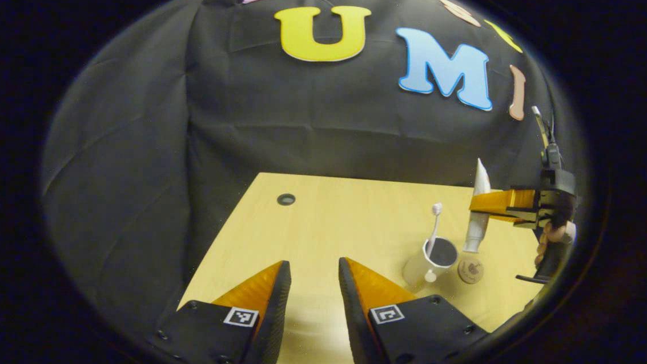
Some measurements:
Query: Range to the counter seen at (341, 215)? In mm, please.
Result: Approximately 517mm.
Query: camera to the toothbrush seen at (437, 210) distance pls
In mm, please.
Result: About 263mm.
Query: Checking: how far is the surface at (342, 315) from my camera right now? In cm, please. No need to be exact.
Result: About 26cm from the camera.
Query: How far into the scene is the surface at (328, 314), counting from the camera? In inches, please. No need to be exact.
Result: The depth is 10in.
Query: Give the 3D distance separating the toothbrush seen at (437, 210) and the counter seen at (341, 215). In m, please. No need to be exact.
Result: About 0.30m apart.
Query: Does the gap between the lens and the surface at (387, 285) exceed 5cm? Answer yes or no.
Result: Yes
